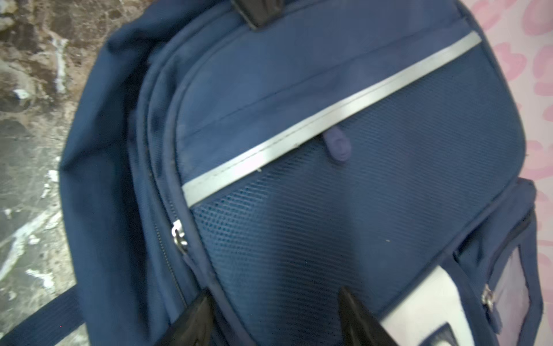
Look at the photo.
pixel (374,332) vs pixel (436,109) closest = Pixel (374,332).
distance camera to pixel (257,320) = 8.8 cm.
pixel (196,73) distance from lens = 8.4 cm.
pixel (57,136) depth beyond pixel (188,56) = 5.3 cm.
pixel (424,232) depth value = 12.0 cm.
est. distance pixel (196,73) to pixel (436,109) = 15.4 cm.
